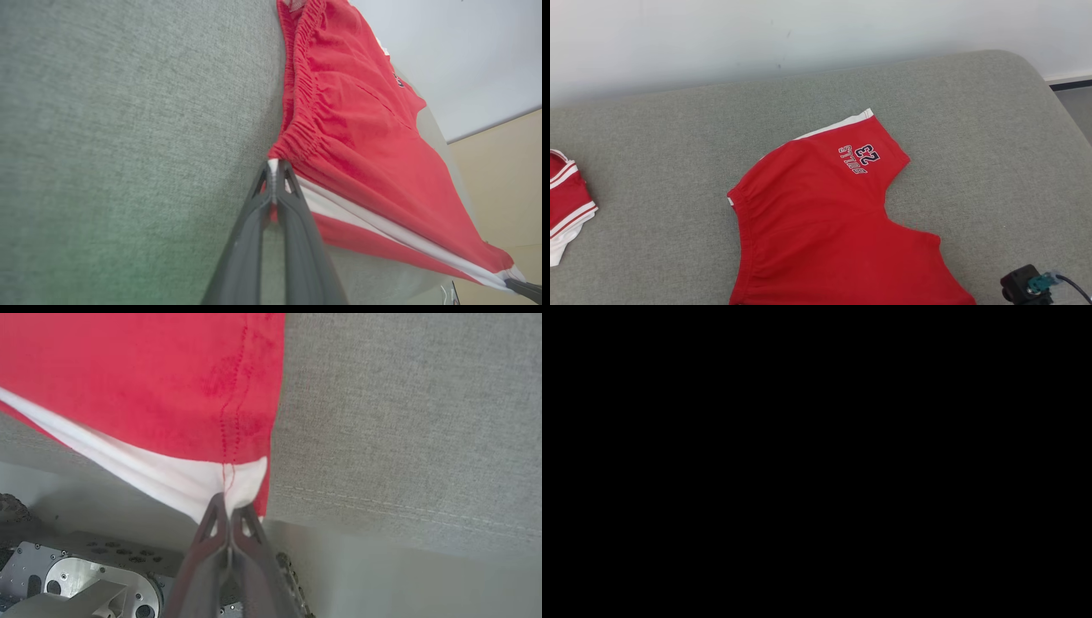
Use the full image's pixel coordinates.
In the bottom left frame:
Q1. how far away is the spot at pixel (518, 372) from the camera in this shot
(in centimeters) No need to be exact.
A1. Roughly 14 cm from the viewpoint.

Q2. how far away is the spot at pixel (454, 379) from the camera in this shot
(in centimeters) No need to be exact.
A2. Roughly 14 cm from the viewpoint.

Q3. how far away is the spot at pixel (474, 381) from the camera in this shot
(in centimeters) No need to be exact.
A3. Roughly 14 cm from the viewpoint.

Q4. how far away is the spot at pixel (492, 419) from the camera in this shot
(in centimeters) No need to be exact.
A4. Roughly 14 cm from the viewpoint.

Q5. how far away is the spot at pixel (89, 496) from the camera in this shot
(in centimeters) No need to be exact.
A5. Roughly 40 cm from the viewpoint.

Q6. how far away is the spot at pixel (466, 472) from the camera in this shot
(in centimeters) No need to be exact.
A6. Roughly 14 cm from the viewpoint.

